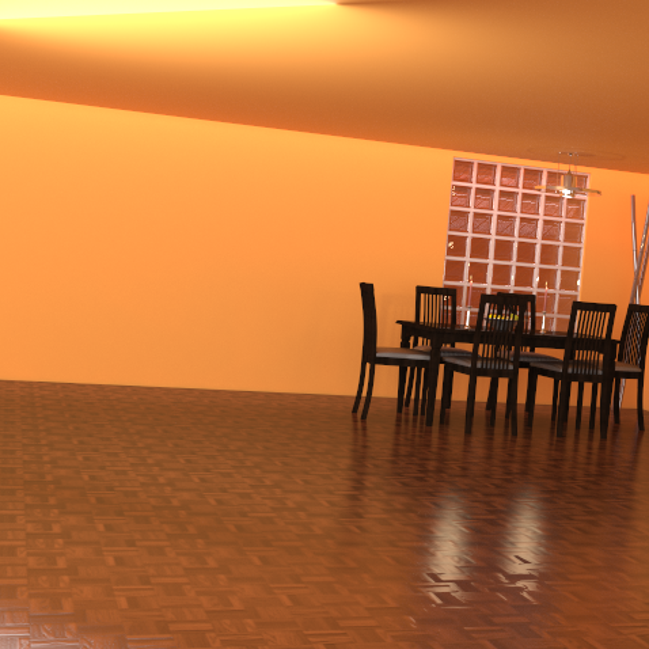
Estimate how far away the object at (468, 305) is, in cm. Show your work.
Endpoints: (470, 284), (467, 326)
Physical span ~ 25.7 cm
Apparent span = sqrt((470 - 467)**2 + (326 - 284)**2) = 42 px
Focal length ~ 1200 px
Distance from the camera = focal length * physical span / apparent span = 1200 * 25.7 / 42 = 734.3 cm
